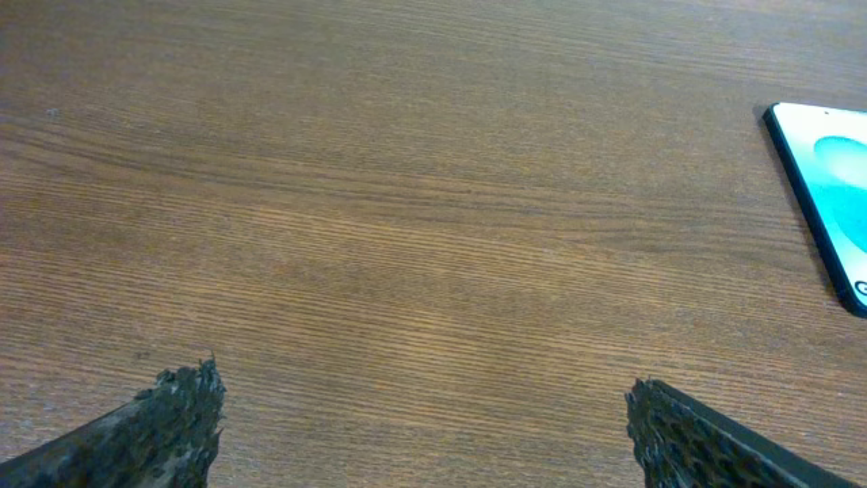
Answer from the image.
(1) Say whether the arm needs to shift left or right to align with the phone.
Solution: Right.
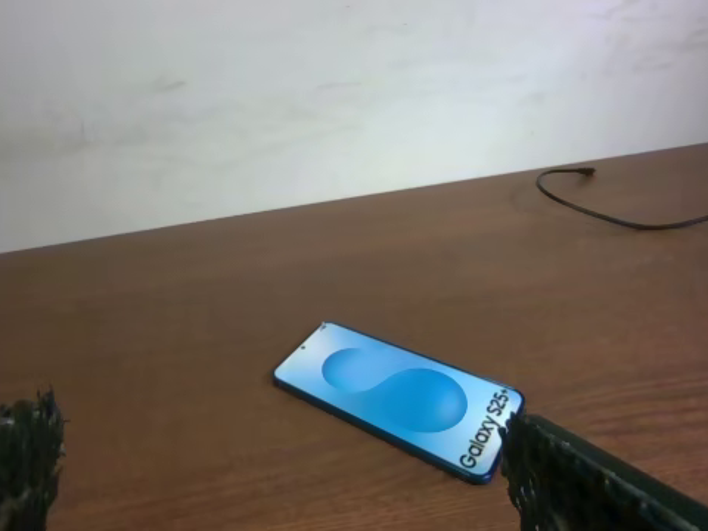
(2) Say whether the arm needs to shift left or right to align with the phone.
Solution: Right.
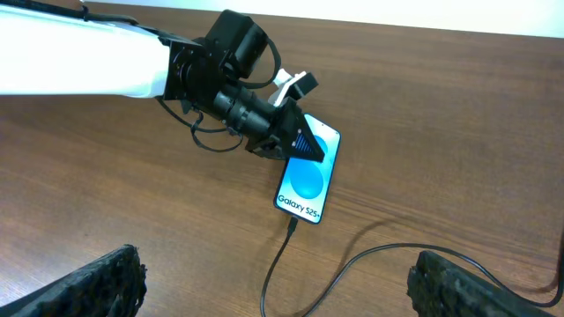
(3) Say whether the arm needs to shift left or right to align with the phone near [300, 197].
Solution: Right.
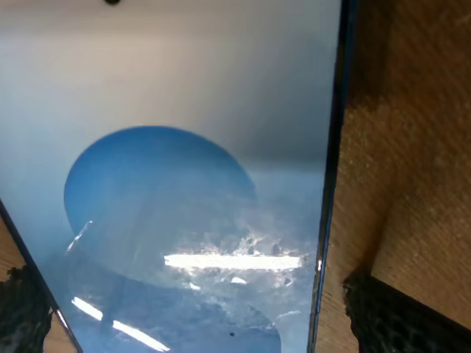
(4) Say whether the arm needs to shift left or right to align with the phone.
Solution: Left.
